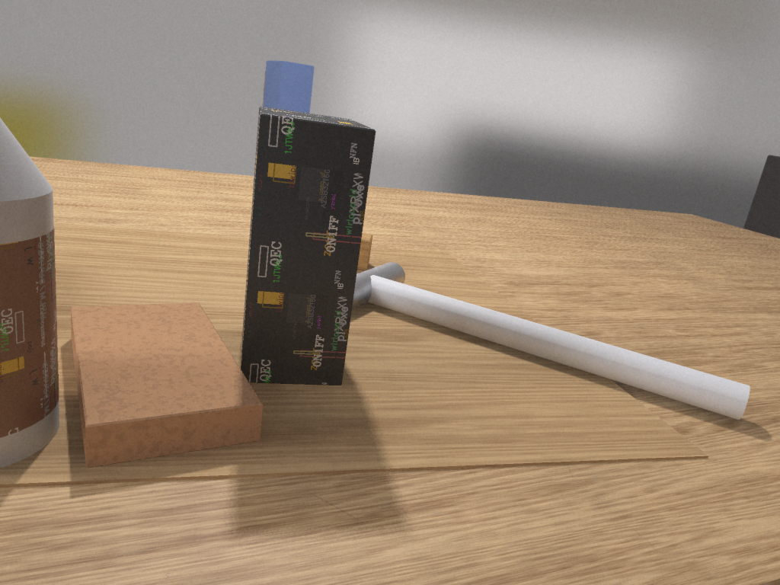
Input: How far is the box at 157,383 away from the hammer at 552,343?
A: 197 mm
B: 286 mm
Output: B
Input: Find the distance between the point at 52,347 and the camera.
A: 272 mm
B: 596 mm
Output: A
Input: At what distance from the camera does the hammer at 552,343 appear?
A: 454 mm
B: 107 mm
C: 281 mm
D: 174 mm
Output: A
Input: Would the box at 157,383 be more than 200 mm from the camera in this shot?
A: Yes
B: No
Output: A
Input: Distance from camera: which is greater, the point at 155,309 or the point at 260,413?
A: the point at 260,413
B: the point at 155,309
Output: B
